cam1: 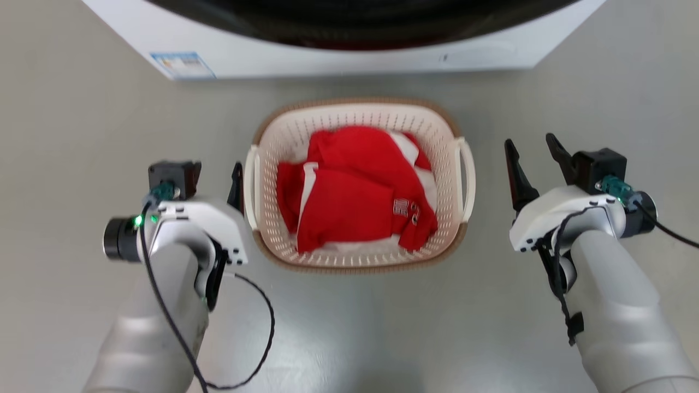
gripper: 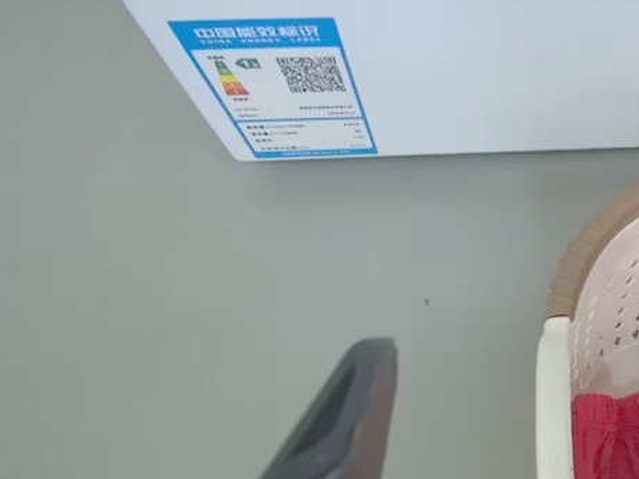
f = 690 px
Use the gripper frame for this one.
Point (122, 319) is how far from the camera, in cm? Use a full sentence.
The z-distance from the camera to point (122, 319) is 43.2 centimeters.
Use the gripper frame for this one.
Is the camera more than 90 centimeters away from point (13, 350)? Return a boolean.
False
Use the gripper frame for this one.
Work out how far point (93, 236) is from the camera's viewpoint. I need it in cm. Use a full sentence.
From the lens, point (93, 236) is about 45.4 centimeters away.
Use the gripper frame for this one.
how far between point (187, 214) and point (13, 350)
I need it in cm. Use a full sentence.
The 3D distance between point (187, 214) and point (13, 350) comes to 12.1 centimeters.
